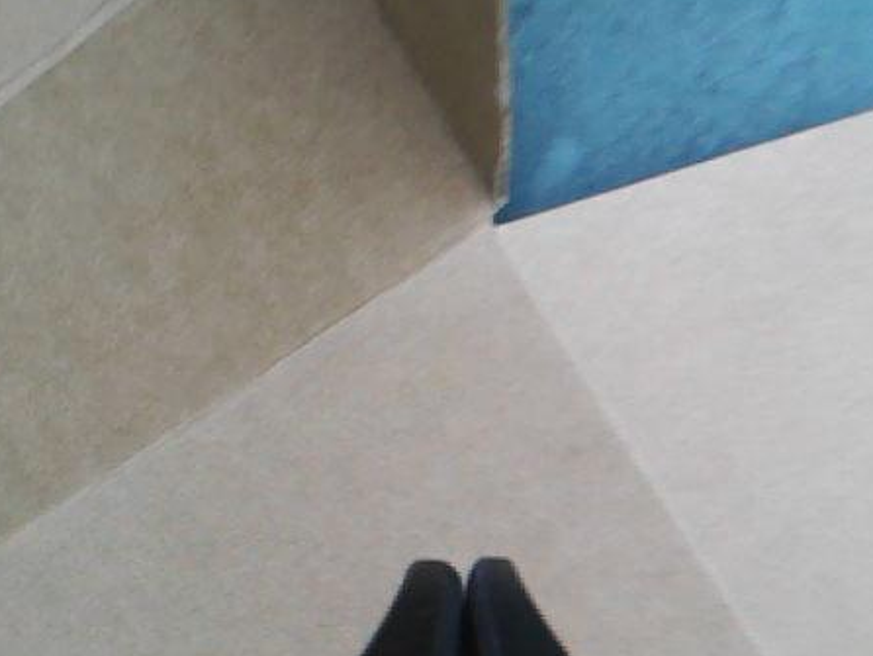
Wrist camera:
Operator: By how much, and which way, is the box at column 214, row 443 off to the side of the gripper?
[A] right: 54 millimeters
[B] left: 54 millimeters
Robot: B
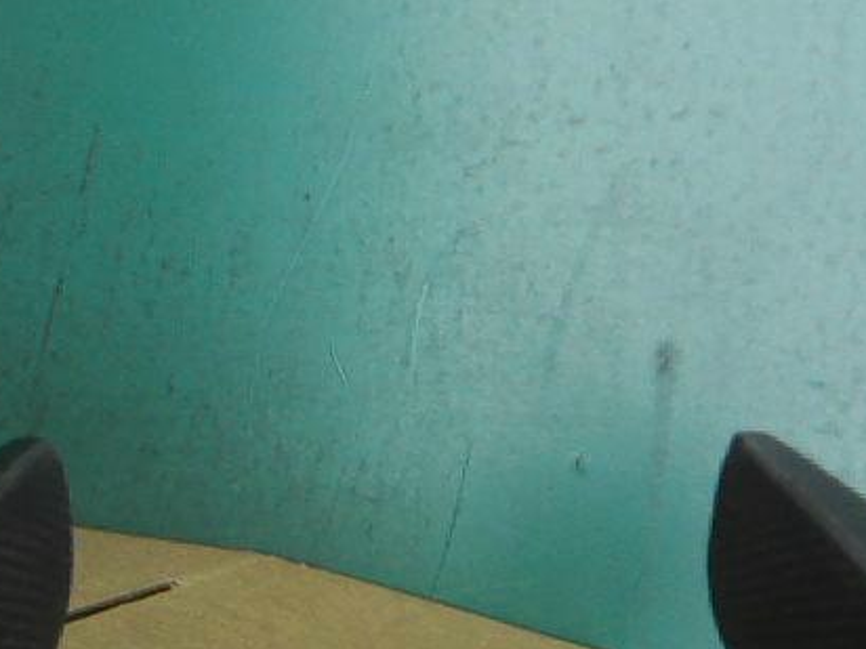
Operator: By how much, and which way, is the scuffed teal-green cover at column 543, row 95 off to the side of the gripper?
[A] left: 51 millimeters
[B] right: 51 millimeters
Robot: B
